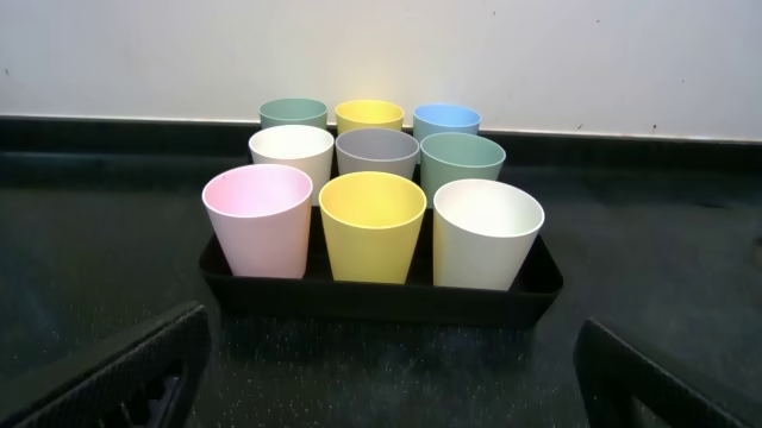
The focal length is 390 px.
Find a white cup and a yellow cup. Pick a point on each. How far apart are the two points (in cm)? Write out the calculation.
White cup: pixel (488, 213), depth ≈ 29.8 cm
Yellow cup: pixel (372, 201), depth ≈ 30.4 cm
Gap across the image ≈ 9.1 cm
Depth gap = 30.4 - 29.8 = 0.6 cm
Distance = √(gap across the image² + depth gap²) = √(9.1² + 0.6²) = 9.1 cm
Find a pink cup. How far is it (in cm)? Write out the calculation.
Pixel: (255, 196)
Edges: (254, 276), (258, 164)
Span in the image = √((258 - 254)² + (276 - 164)²) = 112 px
Real span ≈ 8.6 cm
Distance from the camera = focal length × real span / span in the image = 390 × 8.6 / 112 = 29.9 cm
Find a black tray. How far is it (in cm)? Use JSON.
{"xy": [316, 296], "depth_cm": 27.5}
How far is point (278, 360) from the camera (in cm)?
25.8
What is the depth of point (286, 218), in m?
0.258
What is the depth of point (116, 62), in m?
0.440
